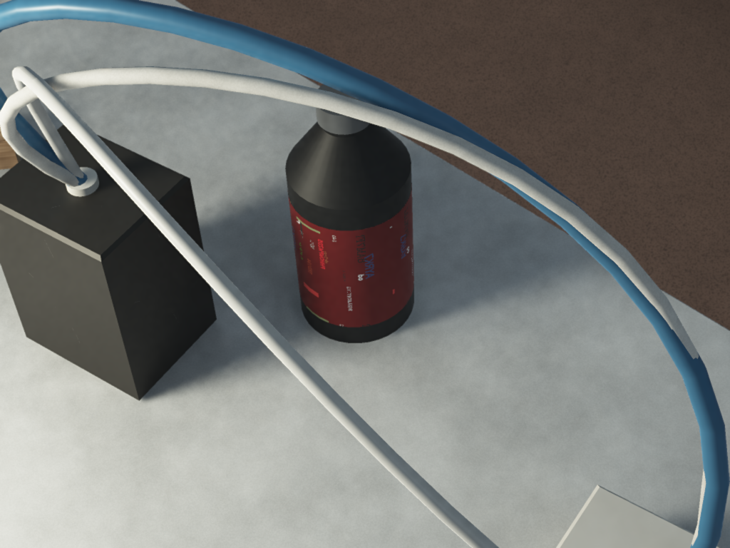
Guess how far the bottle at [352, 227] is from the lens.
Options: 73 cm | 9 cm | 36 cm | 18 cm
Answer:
73 cm
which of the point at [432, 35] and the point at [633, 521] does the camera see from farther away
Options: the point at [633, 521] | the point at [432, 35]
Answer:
the point at [432, 35]
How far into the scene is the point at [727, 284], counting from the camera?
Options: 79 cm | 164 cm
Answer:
164 cm
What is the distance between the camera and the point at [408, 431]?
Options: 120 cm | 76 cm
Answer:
76 cm
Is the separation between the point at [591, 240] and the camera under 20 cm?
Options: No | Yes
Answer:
No
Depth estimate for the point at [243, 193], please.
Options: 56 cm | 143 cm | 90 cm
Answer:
90 cm
